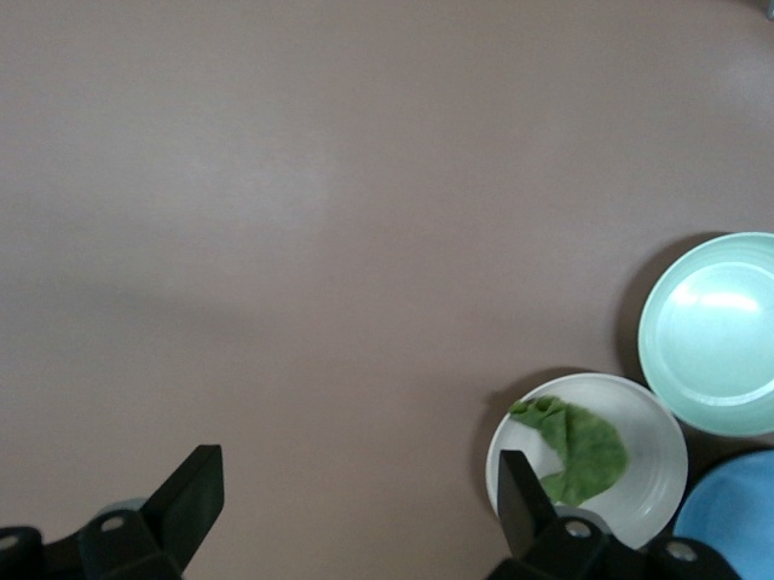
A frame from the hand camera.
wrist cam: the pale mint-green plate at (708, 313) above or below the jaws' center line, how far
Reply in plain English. In the wrist camera image, the vertical offset of the pale mint-green plate at (708, 313) from the gripper's pointing line is 0.018 metres up.
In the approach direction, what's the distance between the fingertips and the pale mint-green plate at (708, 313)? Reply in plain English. The axial distance from the jaws to the pale mint-green plate at (708, 313) is 0.296 metres.
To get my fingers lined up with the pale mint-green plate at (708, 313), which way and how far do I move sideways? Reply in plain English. Relative to the jaws, the side-to-side position of the pale mint-green plate at (708, 313) is 0.322 metres to the right.
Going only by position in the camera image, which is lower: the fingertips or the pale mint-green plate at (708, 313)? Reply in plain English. The fingertips are lower in the camera image.
